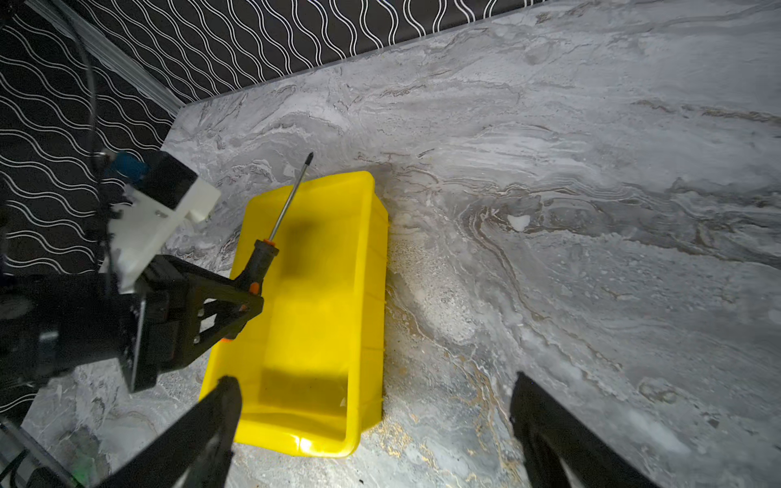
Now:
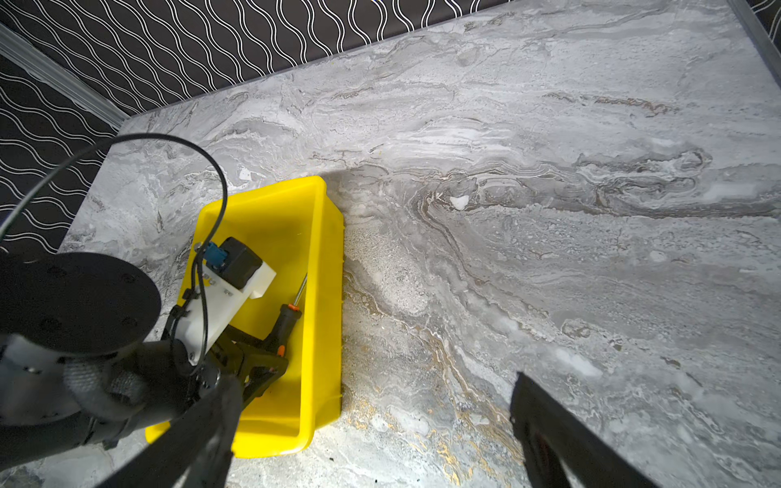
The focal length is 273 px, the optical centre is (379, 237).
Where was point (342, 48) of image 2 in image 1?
[394, 40]
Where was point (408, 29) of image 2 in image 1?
[468, 20]
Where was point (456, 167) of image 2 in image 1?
[516, 182]
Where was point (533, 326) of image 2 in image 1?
[601, 379]
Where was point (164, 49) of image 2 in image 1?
[218, 40]
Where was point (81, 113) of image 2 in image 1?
[143, 101]
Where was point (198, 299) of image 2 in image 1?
moved
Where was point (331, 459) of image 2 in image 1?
[361, 481]
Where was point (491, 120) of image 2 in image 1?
[563, 129]
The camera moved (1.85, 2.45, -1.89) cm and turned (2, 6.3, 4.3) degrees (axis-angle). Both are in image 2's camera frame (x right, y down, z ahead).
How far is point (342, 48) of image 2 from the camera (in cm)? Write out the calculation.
In image 1: (394, 40)
Lens distortion: small, but non-square pixels can throw off triangulation
Estimated depth ≈ 53.2 cm
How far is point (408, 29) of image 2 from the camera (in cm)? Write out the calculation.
In image 1: (468, 20)
Lens distortion: small, but non-square pixels can throw off triangulation
Estimated depth ≈ 48.9 cm
